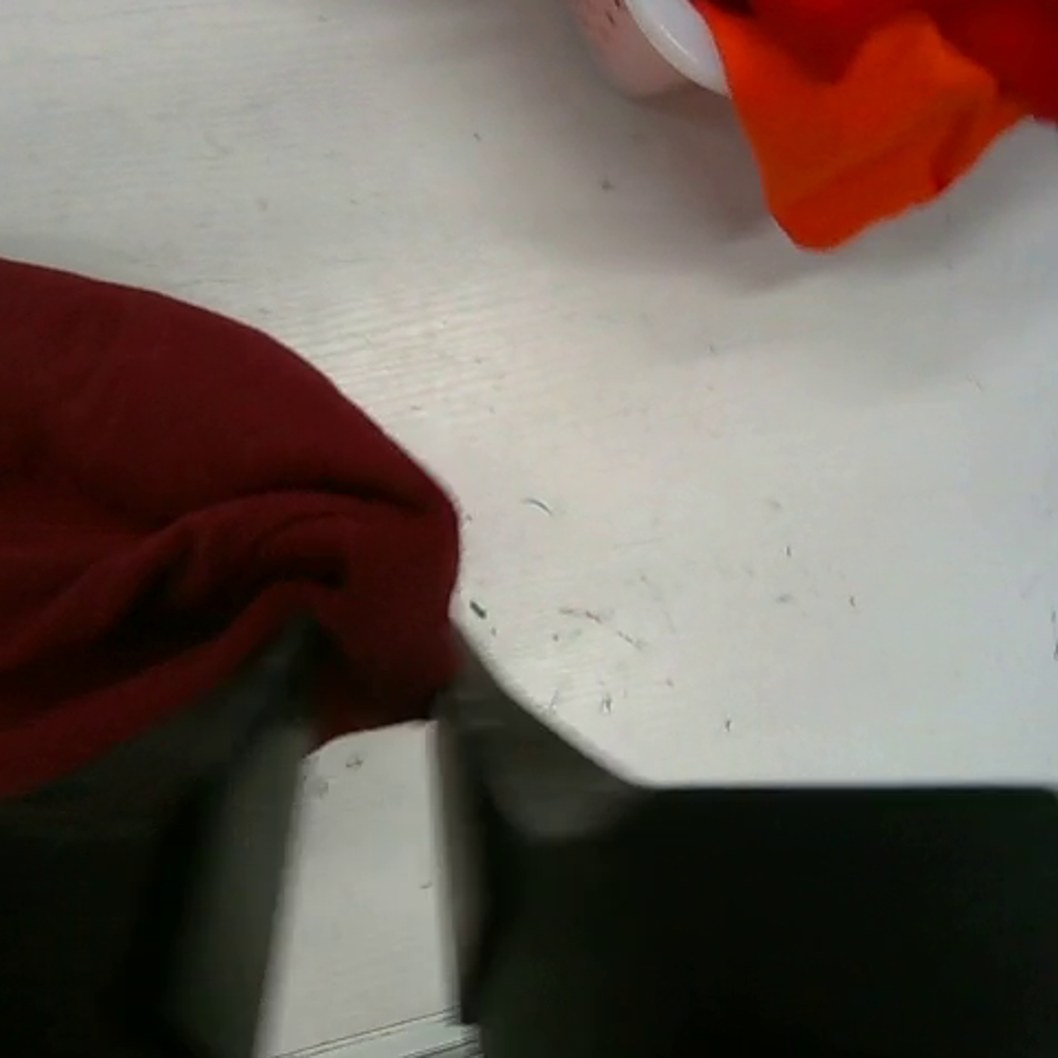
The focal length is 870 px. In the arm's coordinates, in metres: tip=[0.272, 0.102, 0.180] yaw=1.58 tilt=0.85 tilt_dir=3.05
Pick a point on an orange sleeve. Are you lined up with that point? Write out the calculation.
Orange sleeve: pixel (860, 109)
Where the gripper would land if lowered straight down: (368, 630)
Gap right in the image ≈ 0.132 m
Gap up in the image ≈ 0.128 m
Image right, in the arm's axes = (cos(yaw), sin(yaw)) = (cos(1.58), sin(1.58)) = (-0.009, 1.000)
Image up, in the arm's axes = (-sin(yaw), cos(yaw)) = (-1.000, -0.009)
Move = gap right × image right + gap up × image up = 0.132 × (-0.009, 1.000) + 0.128 × (-1.000, -0.009) = (-0.129, 0.131) m
New position = tip + move = (0.272, 0.102) + (-0.129, 0.131) = (0.143, 0.233) m
Length of the move = √((-0.129)² + 0.131²) = 0.184 m
Lined up (within 0.02 m)? 0.184 ≥ 0.02, so no
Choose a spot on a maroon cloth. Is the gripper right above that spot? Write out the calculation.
Maroon cloth: pixel (31, 549)
Where the gripper would land if lowered straight down: (368, 630)
Gap right in the image ≈ -0.094 m
Gap up in the image ≈ 0.009 m
Image right, in the arm's axes = (cos(yaw), sin(yaw)) = (cos(1.58), sin(1.58)) = (-0.009, 1.000)
Image up, in the arm's axes = (-sin(yaw), cos(yaw)) = (-1.000, -0.009)
Move = gap right × image right + gap up × image up = -0.094 × (-0.009, 1.000) + 0.009 × (-1.000, -0.009) = (-0.008, -0.094) m
New position = tip + move = (0.272, 0.102) + (-0.008, -0.094) = (0.264, 0.008) m
Length of the move = √((-0.008)² + (-0.094)²) = 0.094 m
Lined up (within 0.02 m)? 0.094 ≥ 0.02, so no
